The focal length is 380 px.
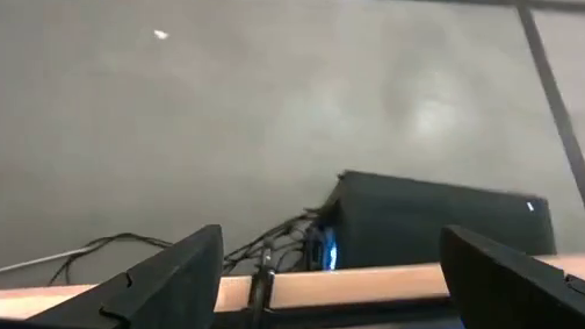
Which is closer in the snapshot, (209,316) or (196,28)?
(209,316)

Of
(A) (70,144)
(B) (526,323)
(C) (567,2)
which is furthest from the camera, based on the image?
(C) (567,2)

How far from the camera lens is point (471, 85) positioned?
1.52m

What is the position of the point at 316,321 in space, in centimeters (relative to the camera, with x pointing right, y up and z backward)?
(2.0, -12.7, -29.9)

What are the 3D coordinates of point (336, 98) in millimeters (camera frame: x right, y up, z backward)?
(166, 248, -1424)

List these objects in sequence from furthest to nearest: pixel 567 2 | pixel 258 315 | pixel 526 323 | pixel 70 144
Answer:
pixel 567 2 → pixel 70 144 → pixel 258 315 → pixel 526 323

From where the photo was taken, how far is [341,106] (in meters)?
1.41

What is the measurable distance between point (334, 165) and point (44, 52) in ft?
3.56

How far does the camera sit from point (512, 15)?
1726 millimetres

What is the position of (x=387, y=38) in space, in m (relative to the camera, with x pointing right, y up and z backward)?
(0.397, 0.522, -1.576)

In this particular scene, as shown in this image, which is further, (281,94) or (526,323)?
(281,94)

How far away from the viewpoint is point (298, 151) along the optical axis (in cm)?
131.2

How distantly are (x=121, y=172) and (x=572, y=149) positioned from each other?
5.489 feet

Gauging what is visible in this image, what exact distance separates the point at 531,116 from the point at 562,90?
0.774 ft

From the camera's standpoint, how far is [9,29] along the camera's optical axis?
4.488ft

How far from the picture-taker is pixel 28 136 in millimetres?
1221

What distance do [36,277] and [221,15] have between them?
1.10 meters

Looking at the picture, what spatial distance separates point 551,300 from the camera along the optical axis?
63 millimetres

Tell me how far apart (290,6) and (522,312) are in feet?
5.47

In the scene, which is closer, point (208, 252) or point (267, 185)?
point (208, 252)

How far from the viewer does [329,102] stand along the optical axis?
141.3 centimetres

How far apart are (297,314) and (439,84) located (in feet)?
4.66

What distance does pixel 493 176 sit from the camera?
1.35 m
